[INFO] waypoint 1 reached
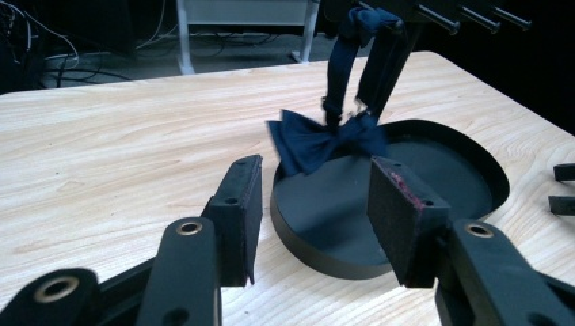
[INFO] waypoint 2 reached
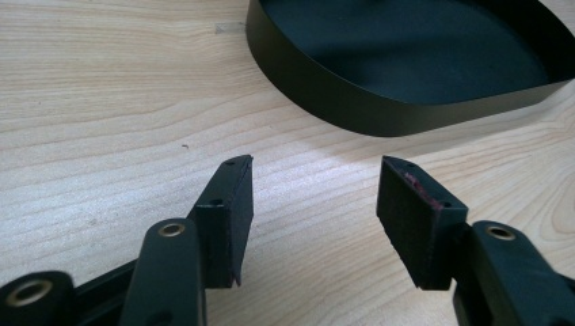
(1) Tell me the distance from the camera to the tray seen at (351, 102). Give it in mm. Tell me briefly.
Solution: Around 150 mm.
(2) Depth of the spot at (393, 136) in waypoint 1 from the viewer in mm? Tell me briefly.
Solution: The depth is 410 mm.
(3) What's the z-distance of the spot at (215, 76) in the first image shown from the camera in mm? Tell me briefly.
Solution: Somewhere near 460 mm.
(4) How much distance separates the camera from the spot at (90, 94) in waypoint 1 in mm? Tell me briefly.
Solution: I'd say 381 mm.
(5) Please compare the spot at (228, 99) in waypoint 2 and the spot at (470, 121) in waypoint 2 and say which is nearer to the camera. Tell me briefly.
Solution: Going with the spot at (228, 99) in waypoint 2.
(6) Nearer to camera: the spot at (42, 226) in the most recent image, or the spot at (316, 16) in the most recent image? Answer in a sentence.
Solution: The spot at (42, 226) in the most recent image is closer to the camera.
